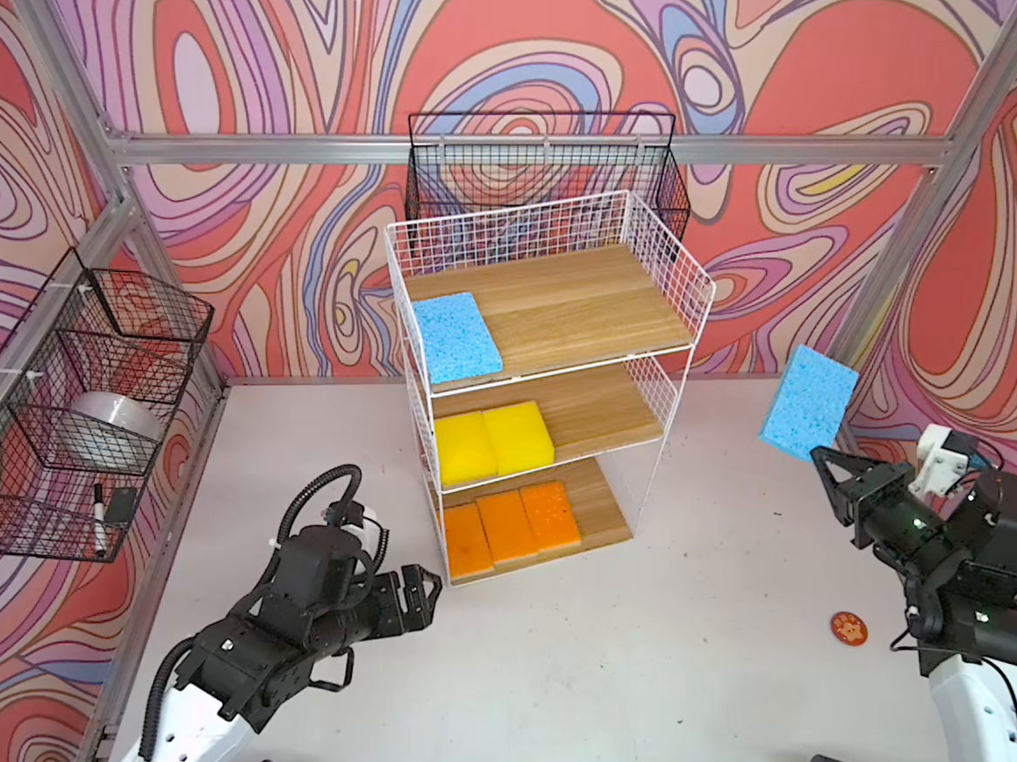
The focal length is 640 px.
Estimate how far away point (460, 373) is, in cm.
64.8
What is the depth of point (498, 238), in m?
0.768
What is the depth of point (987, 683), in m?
0.481
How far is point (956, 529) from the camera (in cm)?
55.7
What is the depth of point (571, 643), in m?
0.909
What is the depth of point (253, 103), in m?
0.894
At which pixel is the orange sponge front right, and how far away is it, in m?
(549, 509), 1.010 m
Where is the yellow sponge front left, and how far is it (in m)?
(518, 434), 0.794 m
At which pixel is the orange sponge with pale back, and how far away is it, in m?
(470, 556), 0.962 m
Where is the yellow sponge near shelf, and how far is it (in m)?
(465, 452), 0.779 m
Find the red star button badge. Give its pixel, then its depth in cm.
(844, 624), 92.4 cm
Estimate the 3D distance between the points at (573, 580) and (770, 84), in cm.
75.7
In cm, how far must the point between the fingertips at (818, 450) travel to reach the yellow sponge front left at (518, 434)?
34.3
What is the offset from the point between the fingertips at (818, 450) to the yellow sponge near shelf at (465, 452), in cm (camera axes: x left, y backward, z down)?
39.9, -5.5, 0.4
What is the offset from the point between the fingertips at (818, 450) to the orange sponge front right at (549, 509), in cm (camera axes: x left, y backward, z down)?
27.8, -28.7, 9.8
